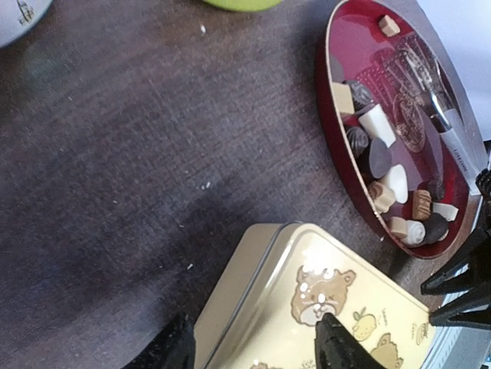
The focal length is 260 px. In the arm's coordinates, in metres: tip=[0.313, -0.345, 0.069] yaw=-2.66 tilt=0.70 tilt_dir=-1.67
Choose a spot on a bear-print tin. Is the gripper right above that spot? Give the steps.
Bear-print tin: pixel (288, 274)
Spot straight below the gripper: (245, 319)
Gap right in the picture ≈ 0.019 m
Gap up in the picture ≈ 0.018 m
Picture right, in the arm's axes = (cos(yaw), sin(yaw)) = (cos(-2.66), sin(-2.66)) = (-0.886, -0.463)
Picture up, in the arm's axes = (-sin(yaw), cos(yaw)) = (0.463, -0.886)
Move = gap right * picture right + gap up * picture up = 0.019 * (-0.886, -0.463) + 0.018 * (0.463, -0.886) = (-0.008, -0.025) m
Target = tip + move = (0.313, -0.345) + (-0.008, -0.025) = (0.305, -0.370) m
Distance to move = sqrt((-0.008)^2 + (-0.025)^2) = 0.026 m
Lined up (within 0.02 m)? 0.026 >= 0.02, so no
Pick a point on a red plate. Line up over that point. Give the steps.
Red plate: pixel (362, 51)
Spot straight below the gripper: (245, 319)
Gap right in the picture ≈ 0.147 m
Gap up in the picture ≈ 0.218 m
Picture right, in the arm's axes = (cos(yaw), sin(yaw)) = (cos(-2.66), sin(-2.66)) = (-0.886, -0.463)
Picture up, in the arm's axes = (-sin(yaw), cos(yaw)) = (0.463, -0.886)
Move = gap right * picture right + gap up * picture up = 0.147 * (-0.886, -0.463) + 0.218 * (0.463, -0.886) = (-0.029, -0.261) m
Target = tip + move = (0.313, -0.345) + (-0.029, -0.261) = (0.284, -0.606) m
Distance to move = sqrt((-0.029)^2 + (-0.261)^2) = 0.263 m
Lined up before the move (within 0.02 m)? 0.263 >= 0.02, so no
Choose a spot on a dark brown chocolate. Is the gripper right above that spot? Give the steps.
Dark brown chocolate: pixel (358, 138)
Spot straight below the gripper: (245, 319)
Gap right in the picture ≈ 0.103 m
Gap up in the picture ≈ 0.106 m
Picture right, in the arm's axes = (cos(yaw), sin(yaw)) = (cos(-2.66), sin(-2.66)) = (-0.886, -0.463)
Picture up, in the arm's axes = (-sin(yaw), cos(yaw)) = (0.463, -0.886)
Move = gap right * picture right + gap up * picture up = 0.103 * (-0.886, -0.463) + 0.106 * (0.463, -0.886) = (-0.042, -0.142) m
Target = tip + move = (0.313, -0.345) + (-0.042, -0.142) = (0.271, -0.487) m
Distance to move = sqrt((-0.042)^2 + (-0.142)^2) = 0.148 m
Lined up (within 0.02 m)? 0.148 >= 0.02, so no
